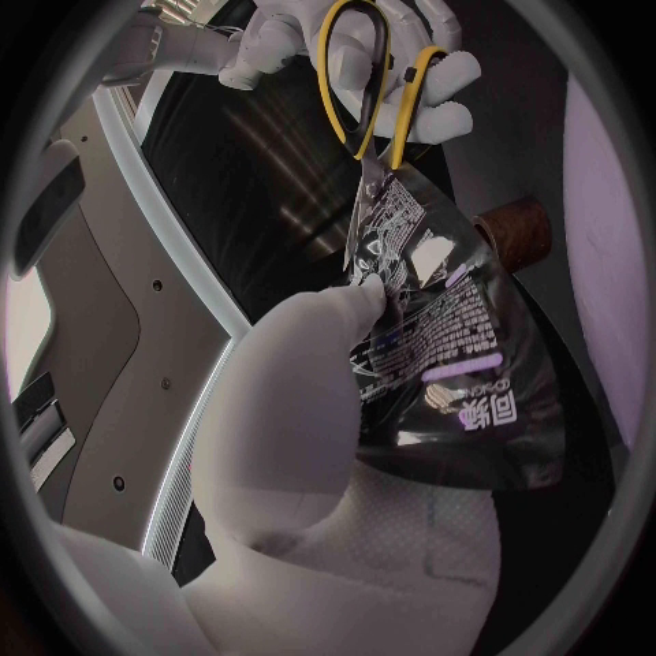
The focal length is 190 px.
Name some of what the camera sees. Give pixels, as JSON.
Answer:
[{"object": "scissors", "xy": [371, 96]}, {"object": "packet", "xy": [438, 343]}]

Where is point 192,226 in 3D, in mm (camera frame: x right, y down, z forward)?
(-1080, -638, 1143)

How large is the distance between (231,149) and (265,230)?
1.624ft

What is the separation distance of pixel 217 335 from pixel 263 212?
0.837m

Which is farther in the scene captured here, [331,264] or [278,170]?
[331,264]

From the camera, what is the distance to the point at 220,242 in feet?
4.012

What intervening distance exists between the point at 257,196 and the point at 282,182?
18.3 centimetres

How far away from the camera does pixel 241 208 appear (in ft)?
3.548

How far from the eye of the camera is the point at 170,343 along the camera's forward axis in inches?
38.67

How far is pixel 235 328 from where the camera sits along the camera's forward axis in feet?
4.873

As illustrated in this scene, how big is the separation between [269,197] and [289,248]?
1.013ft

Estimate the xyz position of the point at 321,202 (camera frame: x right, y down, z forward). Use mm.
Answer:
(-49, -617, 1051)

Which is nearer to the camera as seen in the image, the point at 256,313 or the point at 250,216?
the point at 250,216

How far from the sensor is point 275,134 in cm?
82.9

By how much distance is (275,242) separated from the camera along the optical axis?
47.89 inches

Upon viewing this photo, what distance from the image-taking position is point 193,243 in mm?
1196

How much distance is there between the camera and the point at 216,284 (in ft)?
4.501
